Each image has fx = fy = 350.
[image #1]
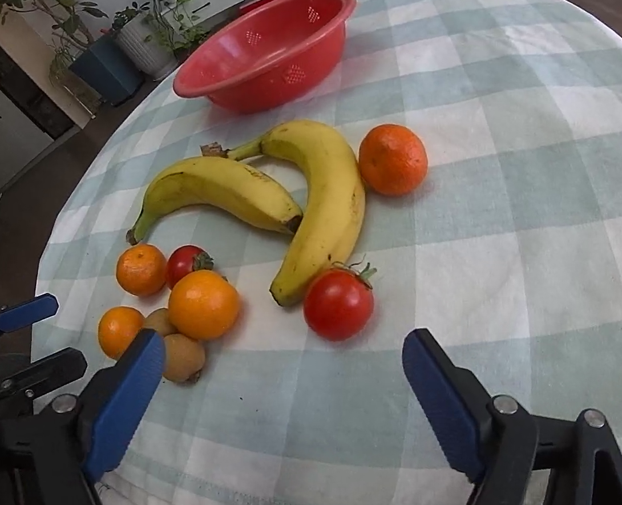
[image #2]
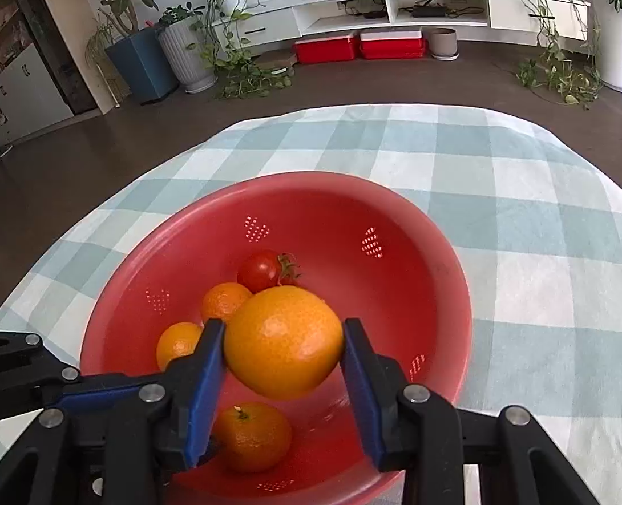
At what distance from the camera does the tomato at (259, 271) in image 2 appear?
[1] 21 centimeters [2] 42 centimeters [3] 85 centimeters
[1] 21 centimeters
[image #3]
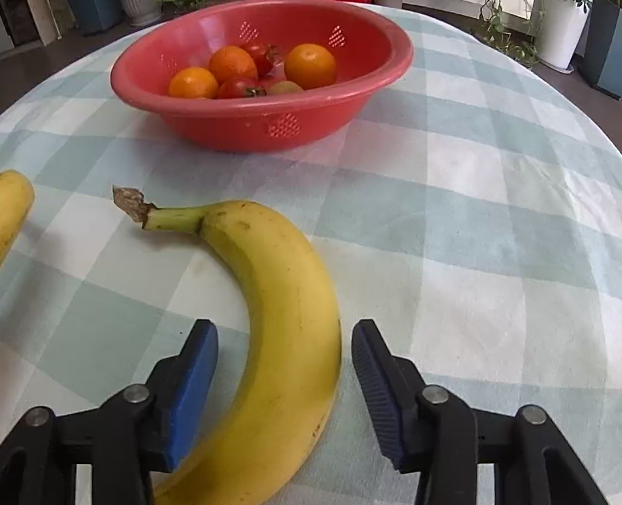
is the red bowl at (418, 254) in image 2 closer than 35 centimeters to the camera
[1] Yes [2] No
[1] Yes
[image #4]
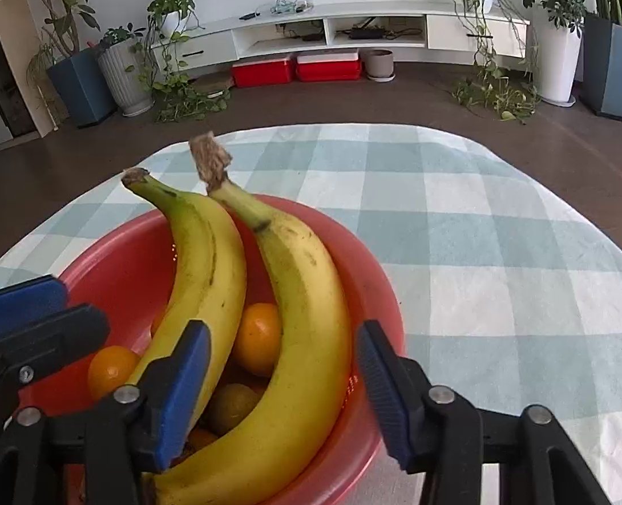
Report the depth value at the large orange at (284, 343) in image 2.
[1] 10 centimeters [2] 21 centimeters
[1] 10 centimeters
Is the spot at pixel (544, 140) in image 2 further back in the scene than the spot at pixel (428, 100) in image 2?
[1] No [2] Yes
[1] No
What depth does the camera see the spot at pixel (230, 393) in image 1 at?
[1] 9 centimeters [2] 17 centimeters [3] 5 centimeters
[2] 17 centimeters
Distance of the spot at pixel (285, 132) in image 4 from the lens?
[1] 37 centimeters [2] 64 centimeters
[1] 37 centimeters
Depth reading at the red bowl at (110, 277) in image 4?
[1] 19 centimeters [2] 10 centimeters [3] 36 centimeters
[1] 19 centimeters
